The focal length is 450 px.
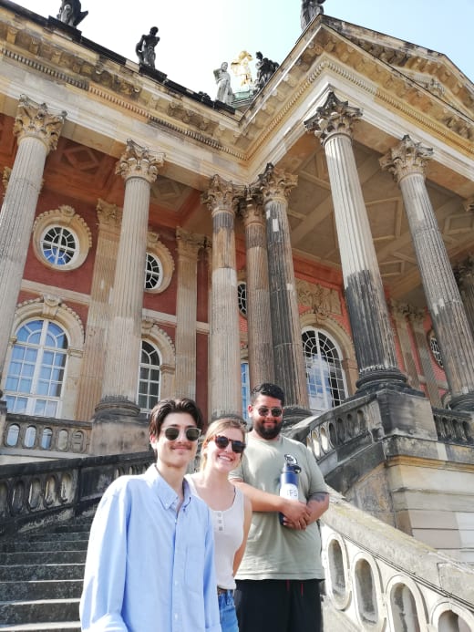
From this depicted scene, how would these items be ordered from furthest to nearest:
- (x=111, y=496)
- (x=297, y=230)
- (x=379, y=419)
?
(x=297, y=230) > (x=379, y=419) > (x=111, y=496)

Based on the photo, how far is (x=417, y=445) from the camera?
7.45 m

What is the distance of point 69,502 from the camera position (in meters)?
6.62

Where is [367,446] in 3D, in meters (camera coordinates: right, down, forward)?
(2.11, 2.10, 7.32)

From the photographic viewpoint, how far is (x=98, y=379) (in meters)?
13.1

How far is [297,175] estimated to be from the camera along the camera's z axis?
571 inches

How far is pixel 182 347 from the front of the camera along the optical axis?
15.1 m

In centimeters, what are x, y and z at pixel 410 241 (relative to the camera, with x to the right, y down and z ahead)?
(728, -313, 1902)

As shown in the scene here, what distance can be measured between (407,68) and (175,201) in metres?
8.99

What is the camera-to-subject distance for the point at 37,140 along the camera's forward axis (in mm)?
11445

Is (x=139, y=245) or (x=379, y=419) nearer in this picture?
(x=379, y=419)

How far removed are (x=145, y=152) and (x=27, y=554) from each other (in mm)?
10825

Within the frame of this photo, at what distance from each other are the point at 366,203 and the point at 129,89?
901cm

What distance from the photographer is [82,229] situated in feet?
50.3

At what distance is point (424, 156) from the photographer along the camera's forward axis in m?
13.3

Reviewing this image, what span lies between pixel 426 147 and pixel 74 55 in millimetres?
10455

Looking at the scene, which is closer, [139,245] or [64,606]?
[64,606]

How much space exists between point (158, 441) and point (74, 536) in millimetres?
4663

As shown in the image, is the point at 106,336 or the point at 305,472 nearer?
the point at 305,472

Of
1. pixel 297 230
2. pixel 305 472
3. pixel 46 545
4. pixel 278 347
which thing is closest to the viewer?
pixel 305 472

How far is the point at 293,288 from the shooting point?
39.3ft

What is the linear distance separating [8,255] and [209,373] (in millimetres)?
7386

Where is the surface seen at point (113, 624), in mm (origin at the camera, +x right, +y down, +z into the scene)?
(-381, 951, 1401)
